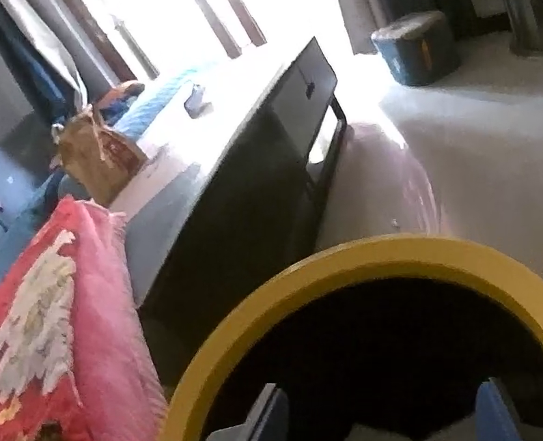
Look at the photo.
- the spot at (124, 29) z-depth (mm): 2534
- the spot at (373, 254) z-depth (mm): 273
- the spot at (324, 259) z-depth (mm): 295
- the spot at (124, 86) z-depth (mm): 2571
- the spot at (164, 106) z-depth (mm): 1866
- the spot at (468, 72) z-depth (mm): 1501
